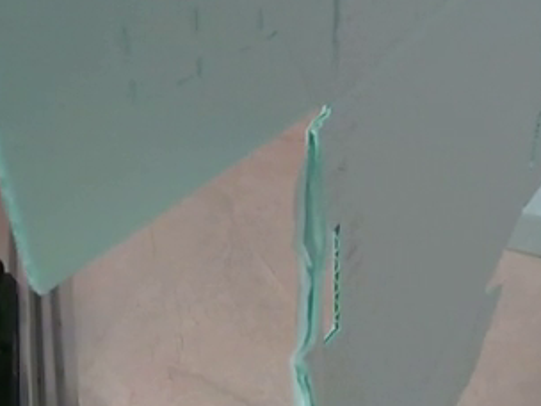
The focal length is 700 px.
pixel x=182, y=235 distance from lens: 60.6 centimeters
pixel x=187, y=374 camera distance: 49.5 centimeters
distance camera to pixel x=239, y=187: 63.2 centimeters
